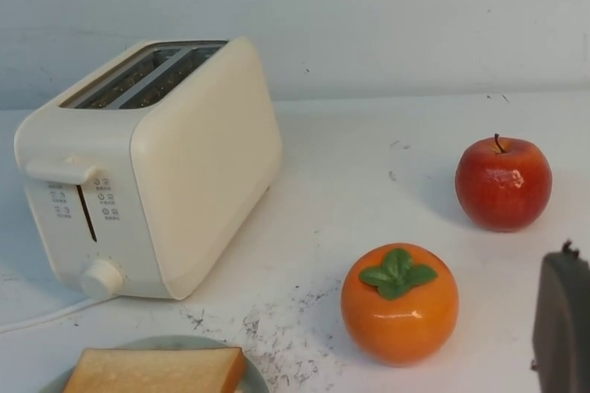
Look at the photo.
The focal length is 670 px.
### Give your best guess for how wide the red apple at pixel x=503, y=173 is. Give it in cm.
8.0 centimeters, roughly.

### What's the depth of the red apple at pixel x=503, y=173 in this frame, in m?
Roughly 0.556 meters from the viewpoint.

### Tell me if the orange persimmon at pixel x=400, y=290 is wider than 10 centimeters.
No

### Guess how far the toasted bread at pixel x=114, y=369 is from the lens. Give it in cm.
46.2 centimeters, roughly.

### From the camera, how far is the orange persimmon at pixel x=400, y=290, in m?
It's 0.455 meters away.

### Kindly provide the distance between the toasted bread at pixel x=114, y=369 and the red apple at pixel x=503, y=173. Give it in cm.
They're about 33.3 centimeters apart.

